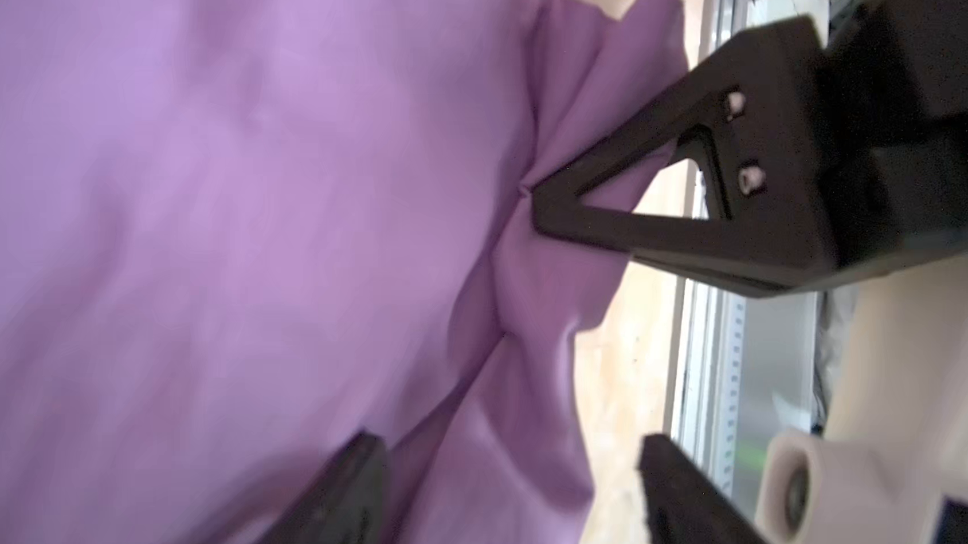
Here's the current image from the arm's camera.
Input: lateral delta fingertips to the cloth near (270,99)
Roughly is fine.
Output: For the cloth near (270,99): 2 inches left.
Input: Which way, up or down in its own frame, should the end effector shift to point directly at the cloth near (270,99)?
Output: It's up in the gripper's frame.
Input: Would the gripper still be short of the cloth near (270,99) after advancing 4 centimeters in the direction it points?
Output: no
